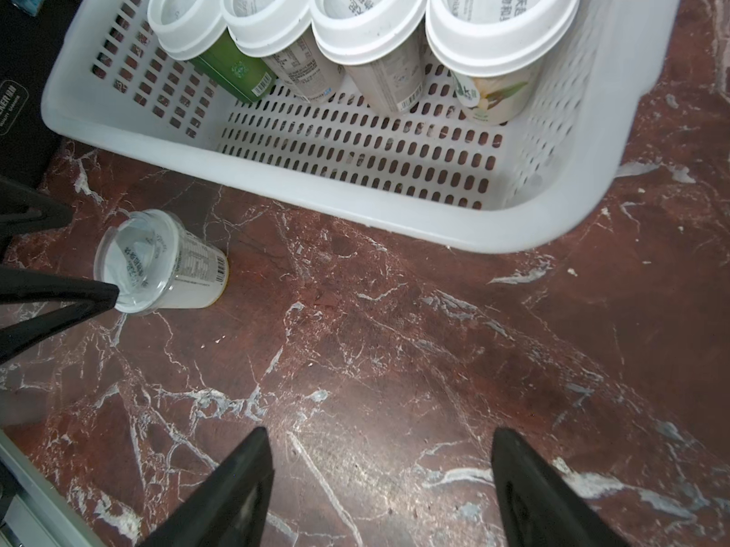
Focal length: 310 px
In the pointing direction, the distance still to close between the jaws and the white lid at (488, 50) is 11.1 cm.
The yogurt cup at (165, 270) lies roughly 19.2 cm from the fingertips.
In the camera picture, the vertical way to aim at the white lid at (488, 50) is up.
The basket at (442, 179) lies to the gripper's right.
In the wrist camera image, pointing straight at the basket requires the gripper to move up.
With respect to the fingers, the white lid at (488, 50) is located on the right.
